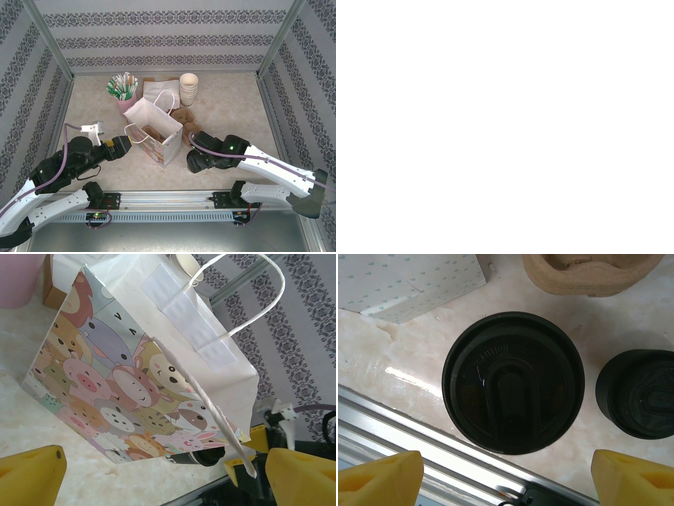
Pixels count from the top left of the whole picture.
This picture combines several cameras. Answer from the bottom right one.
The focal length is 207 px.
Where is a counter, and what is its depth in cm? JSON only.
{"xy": [406, 359], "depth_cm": 24.0}
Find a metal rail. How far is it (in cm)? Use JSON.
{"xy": [416, 422], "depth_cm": 25.1}
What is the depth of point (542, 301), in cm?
22.4
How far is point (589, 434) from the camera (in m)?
0.243
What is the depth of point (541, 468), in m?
0.252
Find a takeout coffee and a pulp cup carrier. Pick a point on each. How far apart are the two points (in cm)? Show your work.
Takeout coffee: pixel (513, 383), depth ≈ 11.3 cm
Pulp cup carrier: pixel (595, 271), depth ≈ 14.1 cm
Difference in the image plane ≈ 9.5 cm
Depth difference = 14.1 - 11.3 = 2.8 cm
Straight-line distance = √(difference in the image plane² + depth difference²) = √(9.5² + 2.8²) = 9.9 cm
